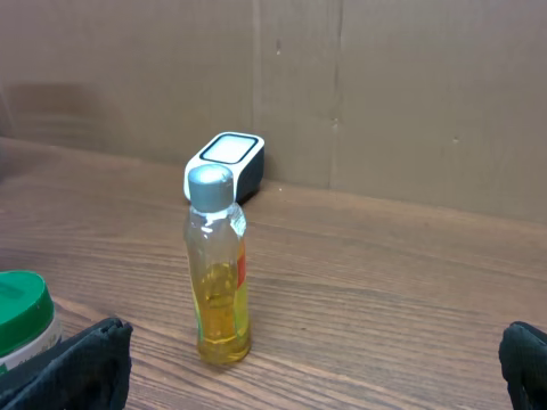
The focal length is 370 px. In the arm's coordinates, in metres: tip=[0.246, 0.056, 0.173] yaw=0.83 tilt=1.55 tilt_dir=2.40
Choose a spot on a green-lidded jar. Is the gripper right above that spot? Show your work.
Green-lidded jar: at (13, 329)
Going straight down, the gripper lands: below the picture
Gap right in the picture ≈ -0.189 m
Gap up in the picture ≈ 0.098 m
Picture right, in the arm's axes = (cos(yaw), sin(yaw)) = (cos(0.83), sin(0.83)) = (0.675, 0.738)
Picture up, in the arm's axes = (-sin(yaw), cos(yaw)) = (-0.738, 0.675)
Move = gap right · picture right + gap up · picture up = -0.189 · (0.675, 0.738) + 0.098 · (-0.738, 0.675) = (-0.200, -0.073) m
Goal = tip + move = (0.246, 0.056) + (-0.200, -0.073) = (0.046, -0.017) m
Distance to move = √((-0.200)² + (-0.073)²) = 0.213 m
Lined up (within 0.02 m)? 0.213 ≥ 0.02, so no
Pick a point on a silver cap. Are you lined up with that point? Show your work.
Silver cap: at (210, 177)
Going straight down, the gripper lands: below the picture
Gap right in the picture ≈ -0.079 m
Gap up in the picture ≈ 0.165 m
Picture right, in the arm's axes = (cos(yaw), sin(yaw)) = (cos(0.83), sin(0.83)) = (0.675, 0.738)
Picture up, in the arm's axes = (-sin(yaw), cos(yaw)) = (-0.738, 0.675)
Move = gap right · picture right + gap up · picture up = -0.079 · (0.675, 0.738) + 0.165 · (-0.738, 0.675) = (-0.175, 0.053) m
Goal = tip + move = (0.246, 0.056) + (-0.175, 0.053) = (0.071, 0.109) m
Distance to move = √((-0.175)² + 0.053²) = 0.183 m
Lined up (within 0.02 m)? 0.183 ≥ 0.02, so no
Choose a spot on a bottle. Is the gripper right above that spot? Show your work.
Bottle: at (215, 227)
Going straight down, the gripper lands: below the picture
Gap right in the picture ≈ -0.075 m
Gap up in the picture ≈ 0.158 m
Picture right, in the arm's axes = (cos(yaw), sin(yaw)) = (cos(0.83), sin(0.83)) = (0.675, 0.738)
Picture up, in the arm's axes = (-sin(yaw), cos(yaw)) = (-0.738, 0.675)
Move = gap right · picture right + gap up · picture up = -0.075 · (0.675, 0.738) + 0.158 · (-0.738, 0.675) = (-0.167, 0.051) m
Goal = tip + move = (0.246, 0.056) + (-0.167, 0.051) = (0.079, 0.107) m
Distance to move = √((-0.167)² + 0.051²) = 0.175 m
Lined up (within 0.02 m)? 0.175 ≥ 0.02, so no
